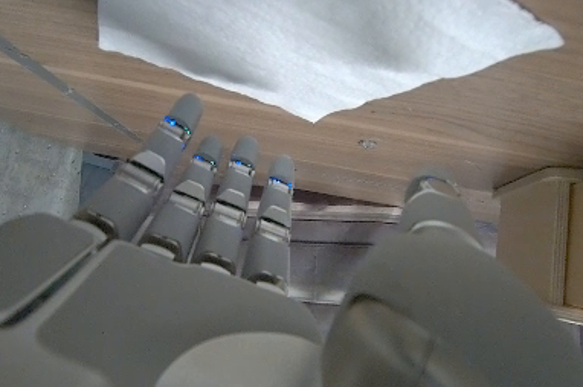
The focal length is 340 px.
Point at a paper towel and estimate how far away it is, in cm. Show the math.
Position in the image: (309, 3)
Edges: (99, 12), (527, 12)
Apparent span = 527 - 99 = 428 px
Actual span ~ 16.7 cm
Distance from the camera = focal length * actual span / apparent span = 340 * 16.7 / 428 = 13.3 cm
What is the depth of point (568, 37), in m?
0.120
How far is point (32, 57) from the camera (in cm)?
23.0
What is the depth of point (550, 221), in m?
0.278
